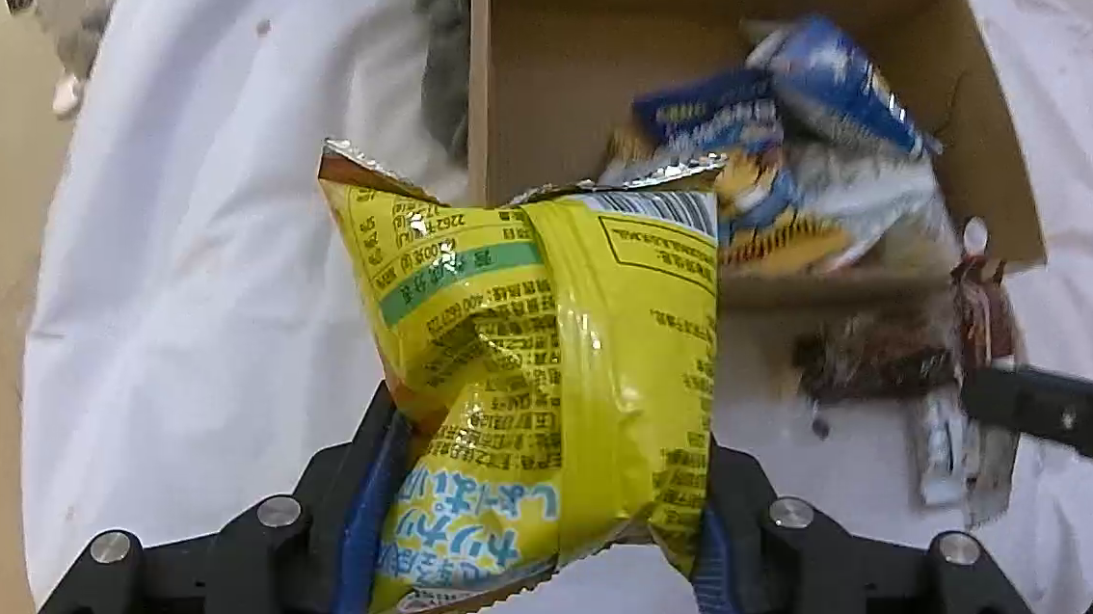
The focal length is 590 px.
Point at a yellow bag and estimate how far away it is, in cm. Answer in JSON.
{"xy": [547, 336], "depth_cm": 8.1}
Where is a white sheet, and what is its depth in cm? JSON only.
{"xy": [199, 350], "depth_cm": 23.7}
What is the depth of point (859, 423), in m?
0.25
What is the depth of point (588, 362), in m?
0.08
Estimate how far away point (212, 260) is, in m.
0.27
